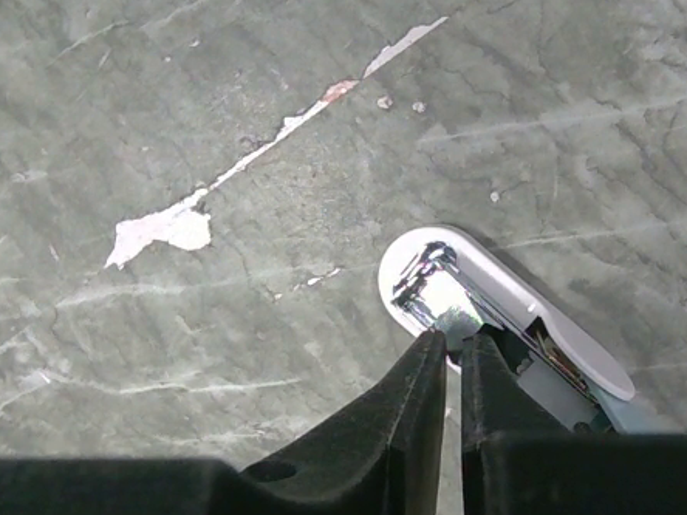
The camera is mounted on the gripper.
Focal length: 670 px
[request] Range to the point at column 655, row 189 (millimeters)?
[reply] 149 mm.
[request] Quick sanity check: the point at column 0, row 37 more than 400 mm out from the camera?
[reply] No.
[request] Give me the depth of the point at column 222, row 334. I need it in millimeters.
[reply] 195 mm.
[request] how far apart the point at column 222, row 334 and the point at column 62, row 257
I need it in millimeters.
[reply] 52 mm.
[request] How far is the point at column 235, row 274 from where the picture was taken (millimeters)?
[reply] 191 mm.
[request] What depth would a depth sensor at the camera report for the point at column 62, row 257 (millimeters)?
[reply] 208 mm.
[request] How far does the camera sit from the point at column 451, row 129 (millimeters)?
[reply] 164 mm.
